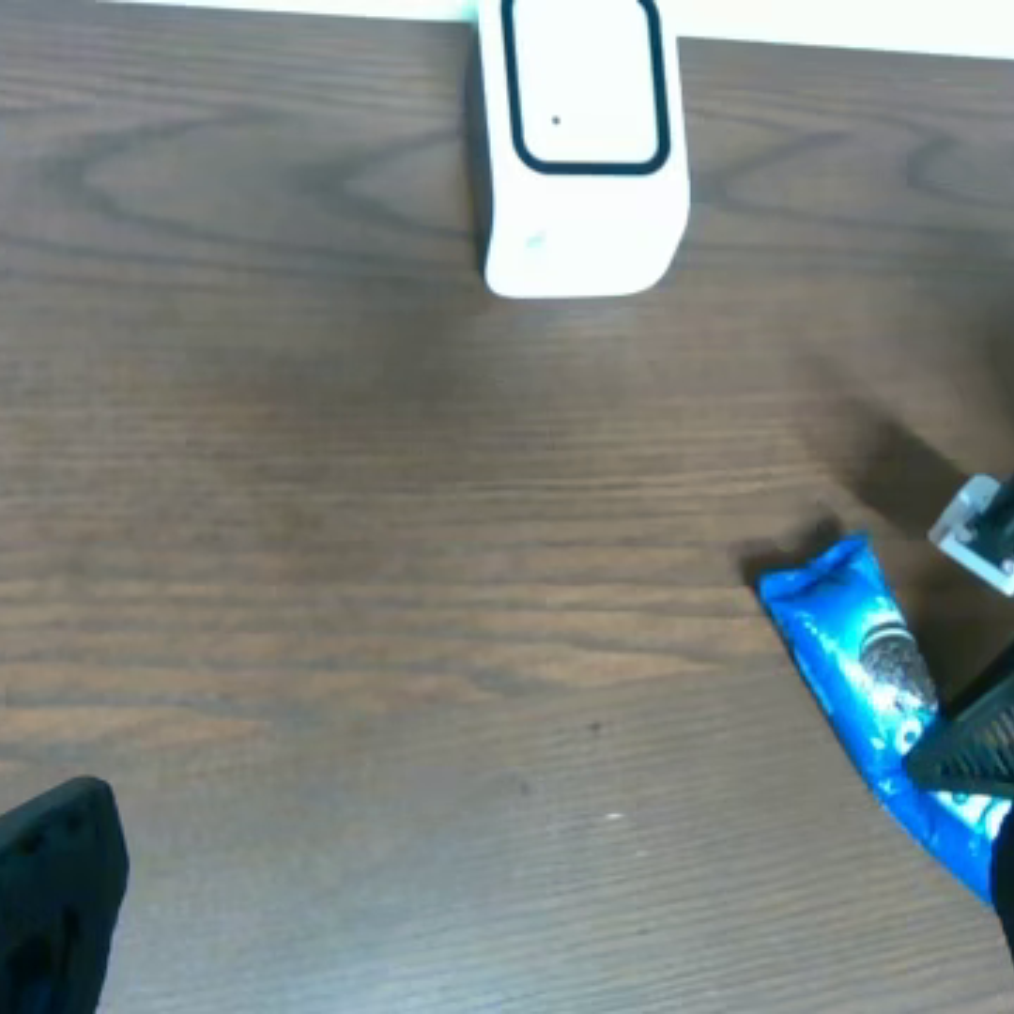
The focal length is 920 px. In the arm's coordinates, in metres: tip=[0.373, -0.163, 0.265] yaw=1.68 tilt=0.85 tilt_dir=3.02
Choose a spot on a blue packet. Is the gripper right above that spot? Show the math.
Blue packet: at (832, 606)
Going straight down, the gripper lands at: (362, 851)
Gap right in the image ≈ 0.184 m
Gap up in the image ≈ 0.100 m
Image right, in the arm's axes = (cos(yaw), sin(yaw)) = (cos(1.68), sin(1.68)) = (-0.109, 0.994)
Image up, in the arm's axes = (-sin(yaw), cos(yaw)) = (-0.994, -0.109)
Move = gap right × image right + gap up × image up = 0.184 × (-0.109, 0.994) + 0.100 × (-0.994, -0.109) = (-0.119, 0.172) m
Target = tip + move = (0.373, -0.163) + (-0.119, 0.172) = (0.254, 0.009) m
Length of the move = √((-0.119)² + 0.172²) = 0.209 m
Lined up (within 0.02 m)? 0.209 ≥ 0.02, so no
